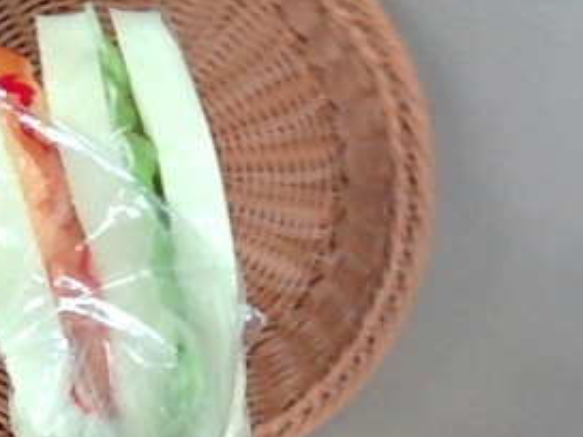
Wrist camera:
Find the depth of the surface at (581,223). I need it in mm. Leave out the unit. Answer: 409
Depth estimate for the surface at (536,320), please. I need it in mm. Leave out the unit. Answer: 427
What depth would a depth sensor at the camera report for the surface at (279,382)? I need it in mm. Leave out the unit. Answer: 402
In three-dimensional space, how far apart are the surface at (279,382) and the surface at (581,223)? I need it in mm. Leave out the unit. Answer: 165
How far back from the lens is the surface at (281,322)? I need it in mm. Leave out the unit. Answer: 419
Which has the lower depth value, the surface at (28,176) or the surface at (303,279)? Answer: surface at (28,176)
